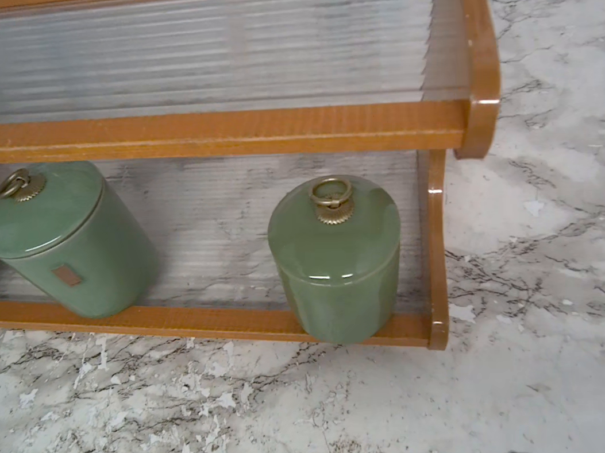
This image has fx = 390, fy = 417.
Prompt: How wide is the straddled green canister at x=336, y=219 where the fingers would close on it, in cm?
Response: 6.7 centimeters

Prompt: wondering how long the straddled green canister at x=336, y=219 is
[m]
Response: 0.096 meters

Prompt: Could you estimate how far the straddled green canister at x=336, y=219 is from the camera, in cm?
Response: 20.6 centimeters

